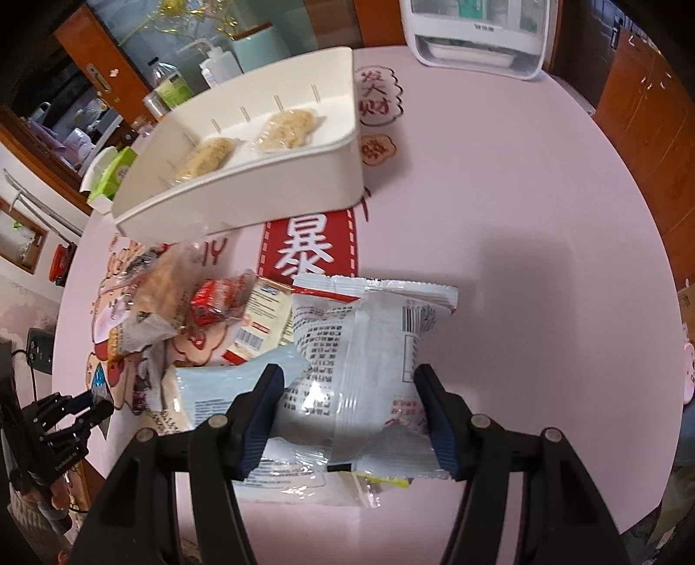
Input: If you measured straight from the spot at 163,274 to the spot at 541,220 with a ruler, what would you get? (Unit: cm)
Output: 35.9 centimetres
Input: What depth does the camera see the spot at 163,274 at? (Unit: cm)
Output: 19.4 centimetres
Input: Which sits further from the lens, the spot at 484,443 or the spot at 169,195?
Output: the spot at 169,195
